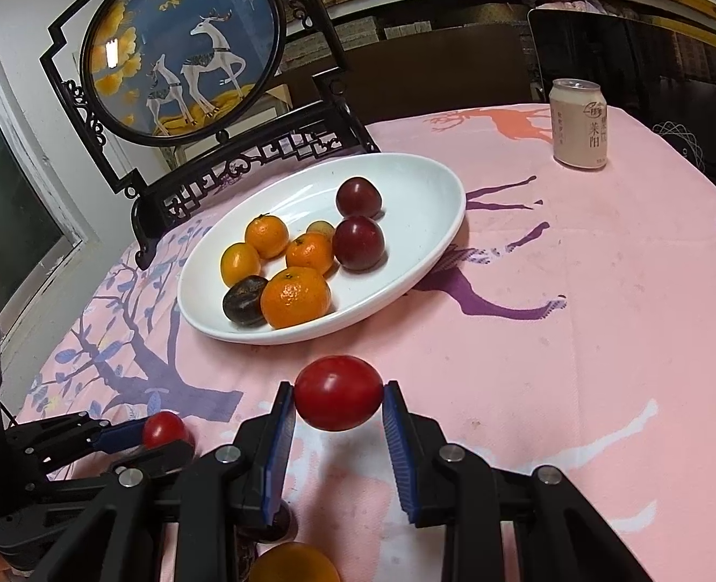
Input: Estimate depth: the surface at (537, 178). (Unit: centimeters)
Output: 27.7 cm.
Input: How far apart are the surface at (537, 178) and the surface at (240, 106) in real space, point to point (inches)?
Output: 15.1 in.
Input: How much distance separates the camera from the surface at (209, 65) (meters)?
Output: 0.342 m.
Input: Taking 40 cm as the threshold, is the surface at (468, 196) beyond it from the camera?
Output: No.
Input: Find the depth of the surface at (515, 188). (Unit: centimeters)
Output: 27.4 cm.
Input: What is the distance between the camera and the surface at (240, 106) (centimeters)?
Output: 38.9 cm.
